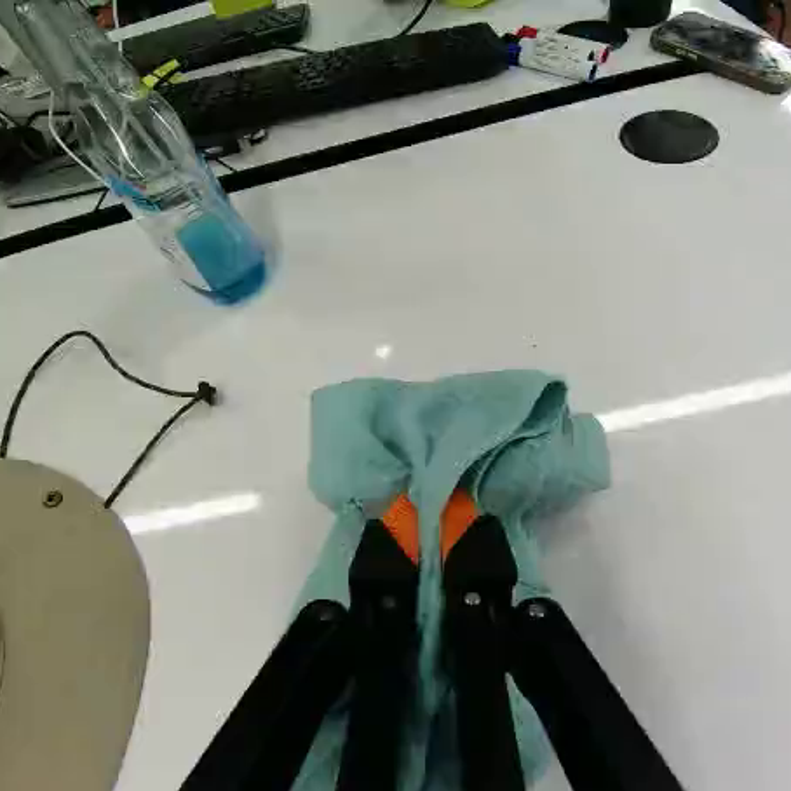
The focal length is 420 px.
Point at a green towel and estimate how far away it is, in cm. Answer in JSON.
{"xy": [499, 434], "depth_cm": 16.9}
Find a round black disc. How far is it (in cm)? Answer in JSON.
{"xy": [661, 135], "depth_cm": 40.4}
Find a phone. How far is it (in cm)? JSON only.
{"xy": [734, 53], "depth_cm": 43.2}
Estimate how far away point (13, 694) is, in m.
0.22
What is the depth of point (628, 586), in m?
0.23
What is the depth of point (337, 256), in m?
0.39
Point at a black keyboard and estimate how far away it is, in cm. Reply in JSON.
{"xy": [258, 96], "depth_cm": 47.5}
